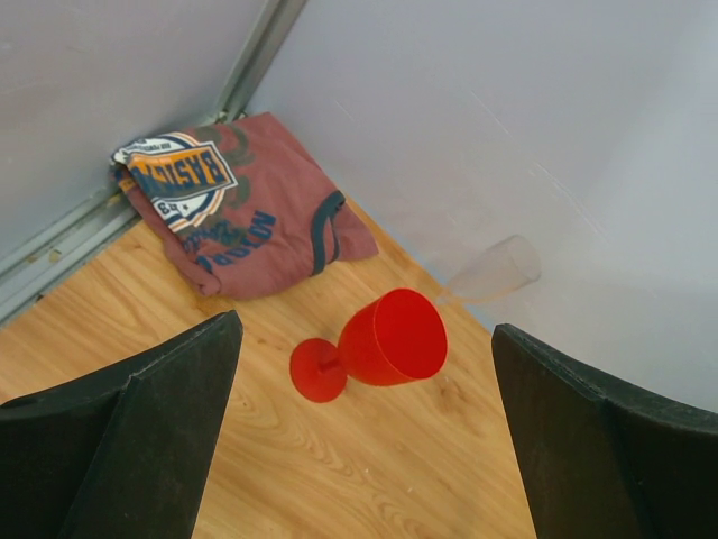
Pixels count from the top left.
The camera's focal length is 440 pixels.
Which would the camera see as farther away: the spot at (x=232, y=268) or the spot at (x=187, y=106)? The spot at (x=187, y=106)
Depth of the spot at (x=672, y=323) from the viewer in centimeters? 58.3 centimetres
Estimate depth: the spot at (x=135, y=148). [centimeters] 45.0 centimetres
